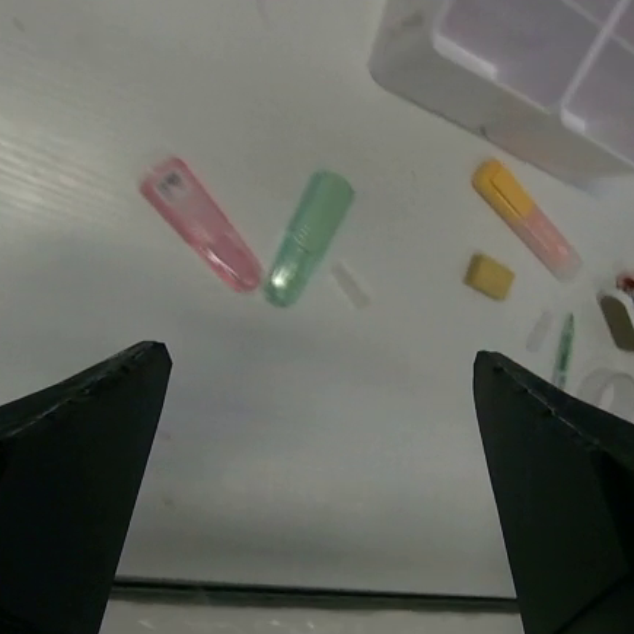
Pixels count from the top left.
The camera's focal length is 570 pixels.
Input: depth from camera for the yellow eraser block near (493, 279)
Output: around 398 mm
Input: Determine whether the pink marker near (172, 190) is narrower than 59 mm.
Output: yes
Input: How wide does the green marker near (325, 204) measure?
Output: around 26 mm
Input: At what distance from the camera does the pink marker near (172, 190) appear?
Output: around 297 mm
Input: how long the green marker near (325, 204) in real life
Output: around 84 mm
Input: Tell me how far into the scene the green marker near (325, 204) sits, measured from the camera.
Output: around 337 mm
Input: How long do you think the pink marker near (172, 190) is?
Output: around 83 mm
